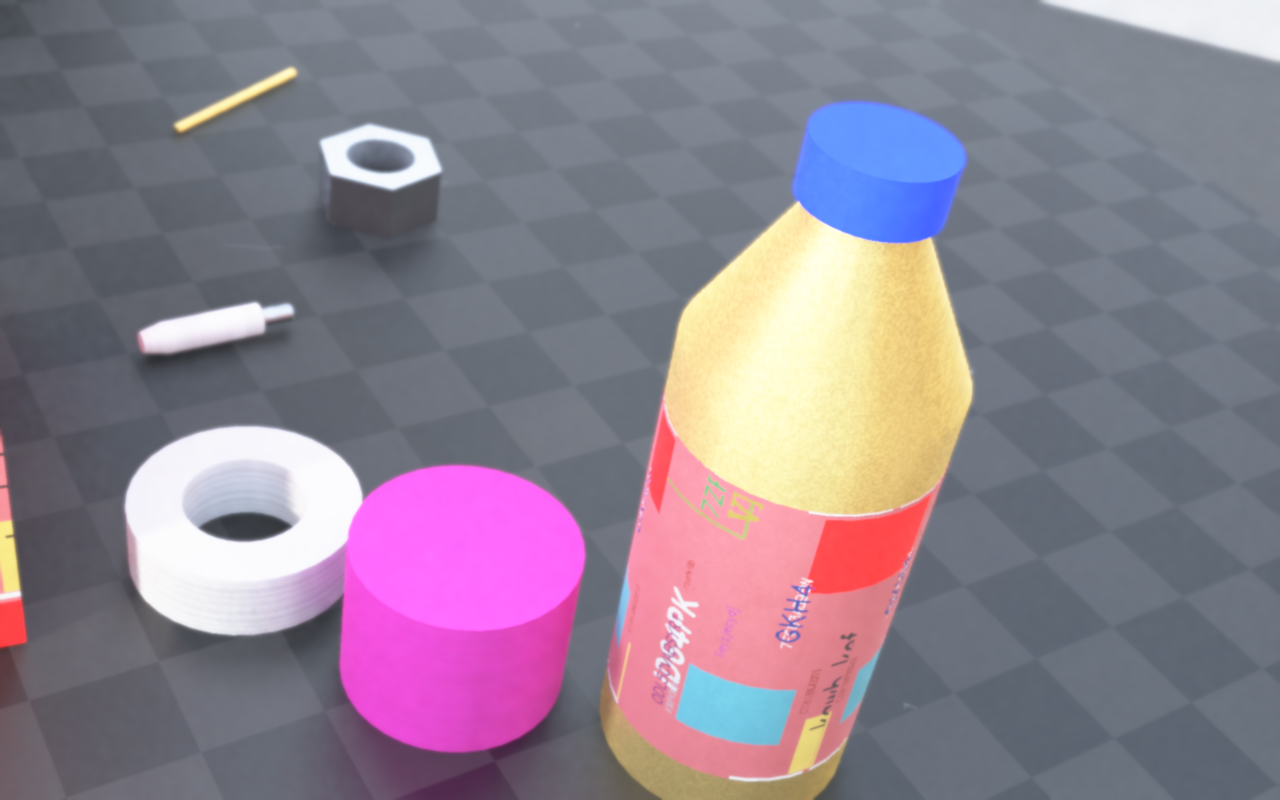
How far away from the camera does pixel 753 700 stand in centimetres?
34.0

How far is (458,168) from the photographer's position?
0.586 m

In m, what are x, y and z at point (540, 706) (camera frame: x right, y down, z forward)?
(-0.024, 0.075, 0.376)

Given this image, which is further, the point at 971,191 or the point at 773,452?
the point at 971,191

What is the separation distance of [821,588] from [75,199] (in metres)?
0.329

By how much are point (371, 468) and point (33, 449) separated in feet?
0.304

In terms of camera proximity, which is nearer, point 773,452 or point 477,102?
point 773,452

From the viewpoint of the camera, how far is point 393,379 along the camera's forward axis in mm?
478

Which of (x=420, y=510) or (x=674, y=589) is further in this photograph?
(x=420, y=510)

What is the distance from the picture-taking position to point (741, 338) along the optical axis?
0.302m

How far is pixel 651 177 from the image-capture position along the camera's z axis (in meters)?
0.603

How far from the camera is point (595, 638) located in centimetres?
40.6

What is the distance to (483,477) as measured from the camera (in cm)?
38.5

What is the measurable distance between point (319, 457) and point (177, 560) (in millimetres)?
52

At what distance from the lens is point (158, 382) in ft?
1.507

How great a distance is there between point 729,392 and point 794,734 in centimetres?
9.2

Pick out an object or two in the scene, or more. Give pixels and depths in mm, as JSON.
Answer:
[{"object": "nut", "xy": [375, 193], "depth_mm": 530}, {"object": "plug", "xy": [212, 328], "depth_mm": 472}]

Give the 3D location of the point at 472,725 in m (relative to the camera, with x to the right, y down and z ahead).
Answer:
(-0.039, 0.077, 0.364)
